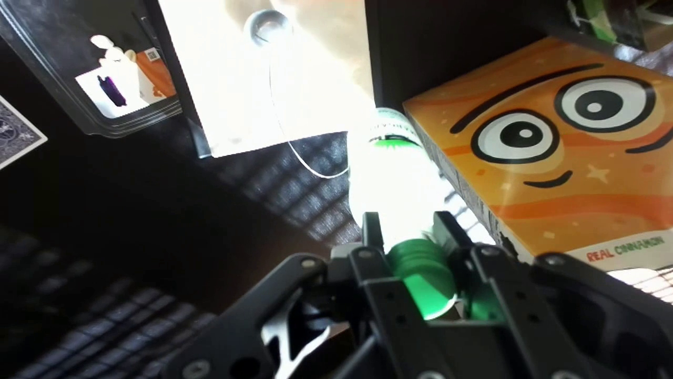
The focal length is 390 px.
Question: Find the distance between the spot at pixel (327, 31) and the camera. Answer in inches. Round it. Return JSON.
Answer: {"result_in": 13}

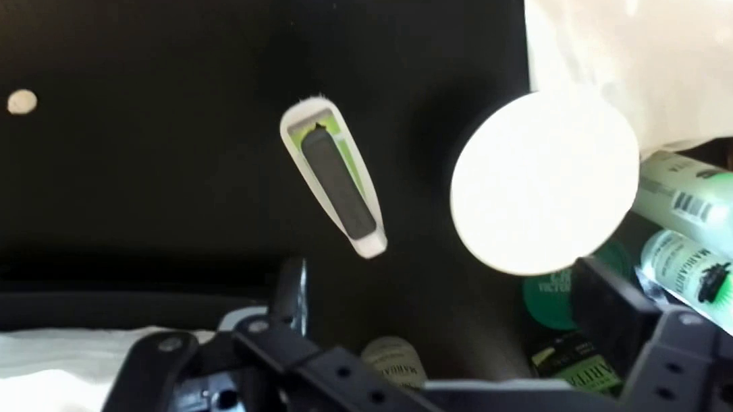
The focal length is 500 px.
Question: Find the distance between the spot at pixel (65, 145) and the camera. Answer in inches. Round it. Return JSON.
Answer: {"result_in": 12}

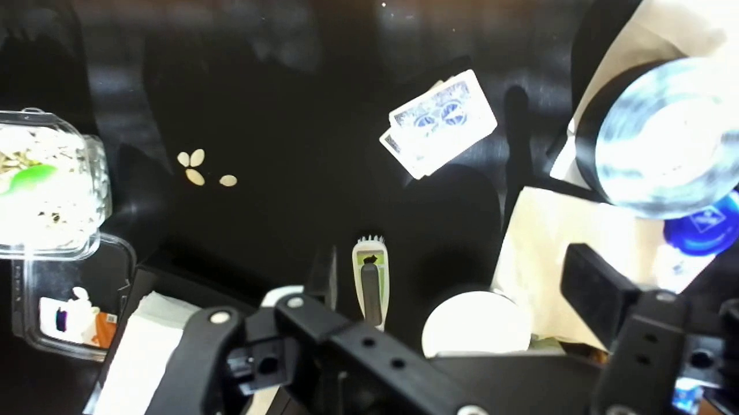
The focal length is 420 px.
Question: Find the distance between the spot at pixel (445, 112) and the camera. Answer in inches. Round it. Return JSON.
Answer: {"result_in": 17}

